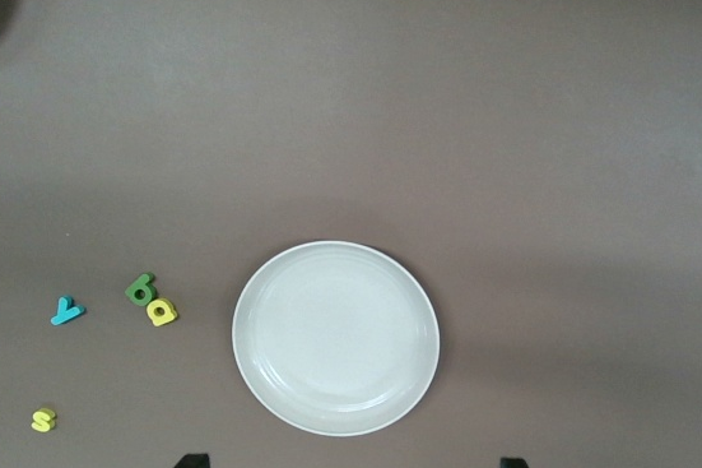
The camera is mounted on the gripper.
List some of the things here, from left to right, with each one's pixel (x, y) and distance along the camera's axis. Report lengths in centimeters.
- blue object: [66, 313], 49.7 cm
- white plate: [335, 338], 49.0 cm

